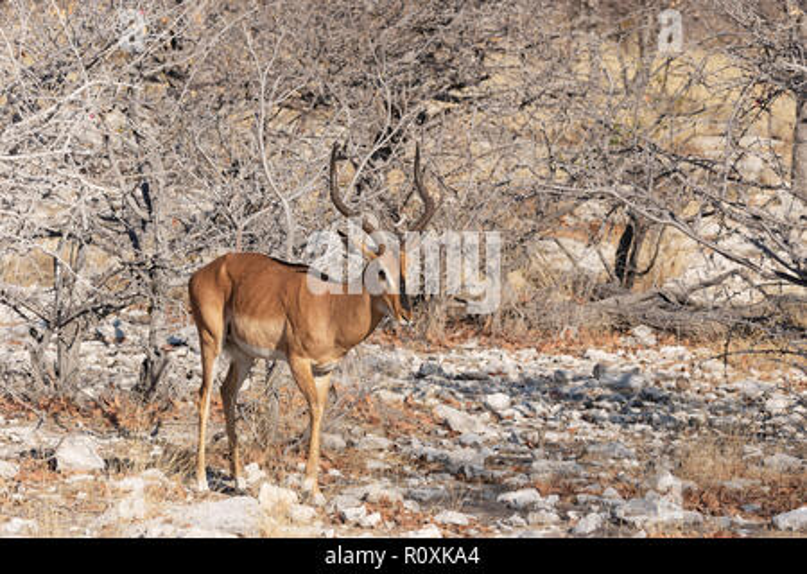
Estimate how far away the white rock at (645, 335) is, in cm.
1508.6
